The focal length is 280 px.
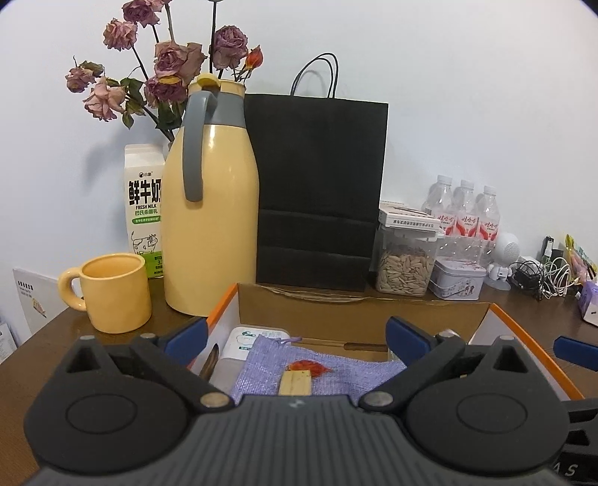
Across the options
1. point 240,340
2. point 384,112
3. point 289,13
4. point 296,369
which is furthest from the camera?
point 289,13

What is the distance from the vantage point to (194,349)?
121mm

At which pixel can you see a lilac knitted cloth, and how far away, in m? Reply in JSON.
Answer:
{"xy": [336, 374], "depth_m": 0.209}

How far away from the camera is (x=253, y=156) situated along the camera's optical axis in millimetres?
357

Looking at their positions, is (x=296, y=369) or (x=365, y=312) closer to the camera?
(x=296, y=369)

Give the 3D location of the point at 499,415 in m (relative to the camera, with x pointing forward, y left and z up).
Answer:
(0.043, -0.047, -0.038)

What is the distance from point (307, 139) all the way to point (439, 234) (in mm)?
272

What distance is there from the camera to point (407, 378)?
67 mm

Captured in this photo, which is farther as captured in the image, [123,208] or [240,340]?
[123,208]

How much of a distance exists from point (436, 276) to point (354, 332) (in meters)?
0.27

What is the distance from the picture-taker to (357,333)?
1.034 feet

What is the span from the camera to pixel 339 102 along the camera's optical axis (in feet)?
1.33

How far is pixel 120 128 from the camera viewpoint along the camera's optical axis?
526mm

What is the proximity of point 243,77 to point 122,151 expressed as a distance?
419 millimetres

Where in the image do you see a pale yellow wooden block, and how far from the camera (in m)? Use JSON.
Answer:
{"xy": [295, 382], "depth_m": 0.182}

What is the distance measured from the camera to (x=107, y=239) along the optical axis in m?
0.61

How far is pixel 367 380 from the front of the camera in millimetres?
202

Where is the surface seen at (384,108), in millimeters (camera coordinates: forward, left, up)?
(390, -140, 226)

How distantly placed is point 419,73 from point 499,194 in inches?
13.37
